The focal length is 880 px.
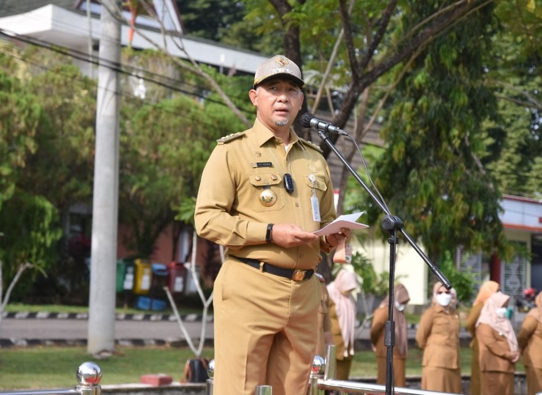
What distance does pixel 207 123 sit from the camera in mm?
22094

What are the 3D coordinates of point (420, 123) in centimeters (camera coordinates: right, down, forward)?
(254, -125, 1494)

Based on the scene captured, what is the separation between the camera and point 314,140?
23.8 meters

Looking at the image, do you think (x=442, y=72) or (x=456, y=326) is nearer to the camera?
(x=456, y=326)

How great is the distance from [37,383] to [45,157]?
11.9m

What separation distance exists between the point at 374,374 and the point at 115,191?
5006 mm

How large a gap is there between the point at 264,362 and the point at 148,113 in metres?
18.9

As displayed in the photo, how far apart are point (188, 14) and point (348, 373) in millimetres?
32849

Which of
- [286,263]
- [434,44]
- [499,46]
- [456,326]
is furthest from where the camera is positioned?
[499,46]

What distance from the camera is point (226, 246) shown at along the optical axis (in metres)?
3.91

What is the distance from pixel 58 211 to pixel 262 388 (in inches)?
761

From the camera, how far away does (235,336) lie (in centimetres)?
389

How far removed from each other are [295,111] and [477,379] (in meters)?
8.72

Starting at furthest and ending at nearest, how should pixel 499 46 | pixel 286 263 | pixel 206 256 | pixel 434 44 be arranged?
1. pixel 206 256
2. pixel 499 46
3. pixel 434 44
4. pixel 286 263

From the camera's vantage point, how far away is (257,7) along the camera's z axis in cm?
1101

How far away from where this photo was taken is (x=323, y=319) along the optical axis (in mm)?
9000

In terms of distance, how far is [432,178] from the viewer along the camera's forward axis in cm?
1481

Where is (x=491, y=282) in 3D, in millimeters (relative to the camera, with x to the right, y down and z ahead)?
(2904, 1115, 11562)

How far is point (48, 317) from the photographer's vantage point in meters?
19.4

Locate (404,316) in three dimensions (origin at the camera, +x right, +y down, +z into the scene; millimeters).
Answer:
(1793, 1603, 11852)

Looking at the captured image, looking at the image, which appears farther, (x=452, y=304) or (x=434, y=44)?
(x=434, y=44)

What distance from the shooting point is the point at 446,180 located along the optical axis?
49.2ft

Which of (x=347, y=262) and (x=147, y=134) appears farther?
(x=147, y=134)
